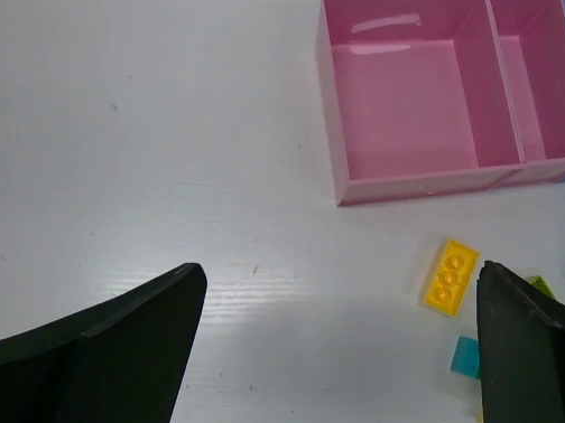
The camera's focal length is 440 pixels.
In reality, the yellow brick located at (448, 279) is 3.4 cm wide.
In real life, the yellow brick located at (448, 279) is about 6.3 cm long.
The glossy wide pink bin located at (417, 110) lies at roughly 43.5 cm from the camera.
The real-world distance between the yellow brick located at (448, 279) and the glossy wide pink bin located at (417, 110) is approximately 17.0 cm.
